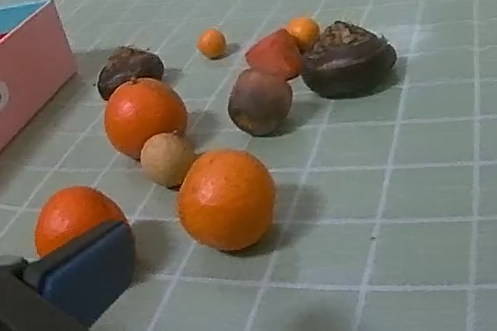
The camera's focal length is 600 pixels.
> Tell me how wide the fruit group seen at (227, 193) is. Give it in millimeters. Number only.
35
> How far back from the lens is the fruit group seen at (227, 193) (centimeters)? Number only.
20.7
